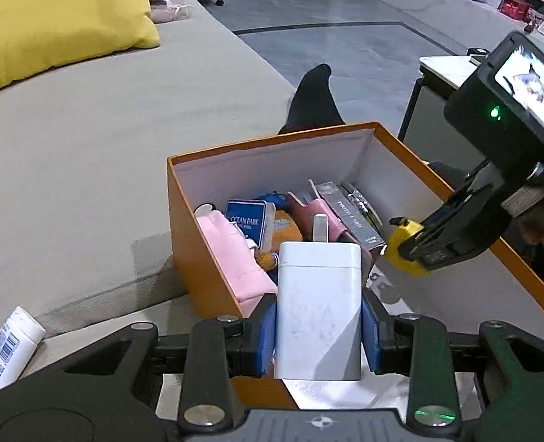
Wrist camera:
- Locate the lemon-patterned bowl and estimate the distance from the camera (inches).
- no lemon-patterned bowl in this image
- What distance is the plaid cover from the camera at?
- no plaid cover in view
- Where in the image can you see a white tube?
- (1, 354)
- Find an orange box and give the pixel.
- (193, 224)
